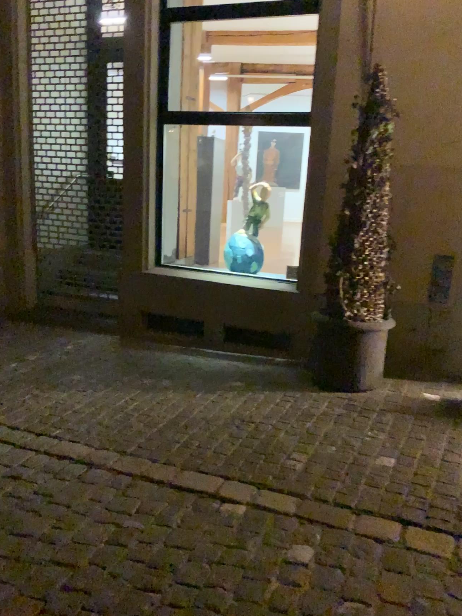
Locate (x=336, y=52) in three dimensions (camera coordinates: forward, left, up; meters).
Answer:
(4.26, -0.79, 1.92)

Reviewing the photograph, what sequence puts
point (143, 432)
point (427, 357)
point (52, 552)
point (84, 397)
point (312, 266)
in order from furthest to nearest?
point (312, 266), point (427, 357), point (84, 397), point (143, 432), point (52, 552)

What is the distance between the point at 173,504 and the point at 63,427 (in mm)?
1119

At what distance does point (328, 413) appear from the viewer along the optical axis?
3.60 meters

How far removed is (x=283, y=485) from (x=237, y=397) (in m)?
1.12

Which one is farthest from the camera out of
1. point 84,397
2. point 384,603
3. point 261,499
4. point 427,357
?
point 427,357

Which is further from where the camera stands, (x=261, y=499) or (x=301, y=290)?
(x=301, y=290)

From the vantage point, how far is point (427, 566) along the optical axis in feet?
7.30

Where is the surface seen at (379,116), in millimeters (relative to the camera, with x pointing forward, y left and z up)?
(3749, -982, 1268)

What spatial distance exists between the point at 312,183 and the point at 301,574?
3.18 m

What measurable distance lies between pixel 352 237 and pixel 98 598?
2799 mm

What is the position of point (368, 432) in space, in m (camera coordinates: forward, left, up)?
(3.34, -0.81, -0.74)

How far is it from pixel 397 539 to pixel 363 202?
2.26m

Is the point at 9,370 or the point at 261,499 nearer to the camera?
the point at 261,499

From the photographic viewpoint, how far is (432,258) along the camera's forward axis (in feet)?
13.9

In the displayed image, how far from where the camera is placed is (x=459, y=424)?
344 cm

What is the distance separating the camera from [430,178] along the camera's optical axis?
4134mm

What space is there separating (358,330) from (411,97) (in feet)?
5.72

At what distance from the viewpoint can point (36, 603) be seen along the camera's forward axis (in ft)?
6.46

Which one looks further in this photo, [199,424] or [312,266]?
[312,266]

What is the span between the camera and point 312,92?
4.41m

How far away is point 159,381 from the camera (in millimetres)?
4194

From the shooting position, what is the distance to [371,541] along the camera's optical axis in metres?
2.37
